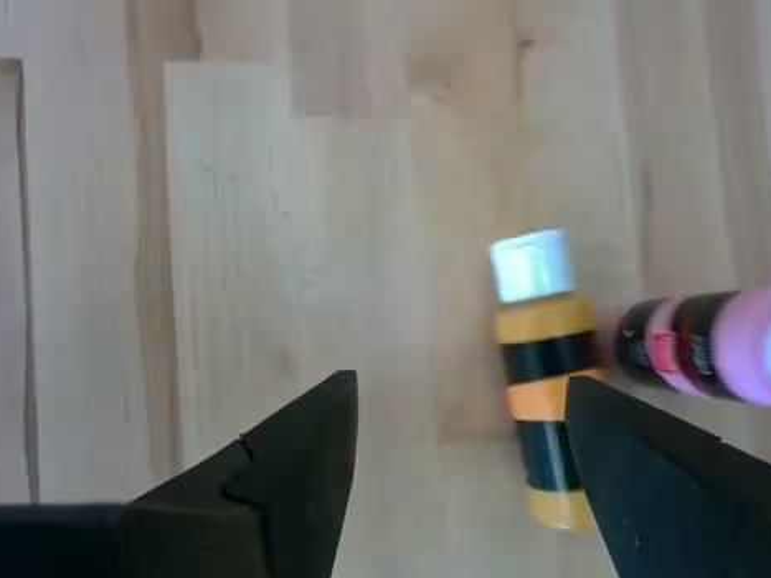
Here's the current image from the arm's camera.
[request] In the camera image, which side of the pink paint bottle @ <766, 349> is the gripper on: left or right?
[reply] Left.
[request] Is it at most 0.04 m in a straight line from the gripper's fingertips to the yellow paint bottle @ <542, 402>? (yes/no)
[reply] No.
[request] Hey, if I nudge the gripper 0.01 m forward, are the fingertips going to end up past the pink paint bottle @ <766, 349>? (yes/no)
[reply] No.
